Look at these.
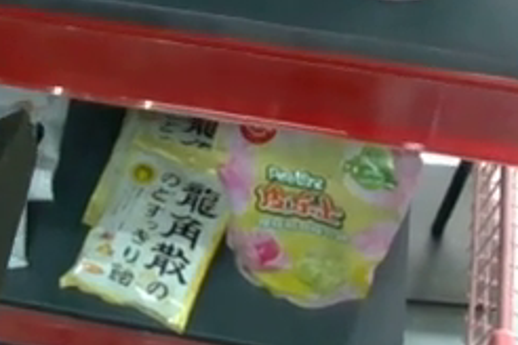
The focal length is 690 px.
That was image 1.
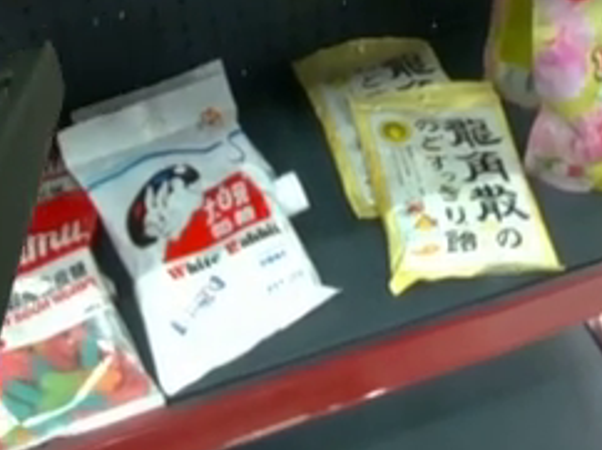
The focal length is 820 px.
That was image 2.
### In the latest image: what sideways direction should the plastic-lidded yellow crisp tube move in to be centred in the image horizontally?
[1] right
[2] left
[2] left

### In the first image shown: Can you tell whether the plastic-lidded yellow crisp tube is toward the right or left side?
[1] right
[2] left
[2] left

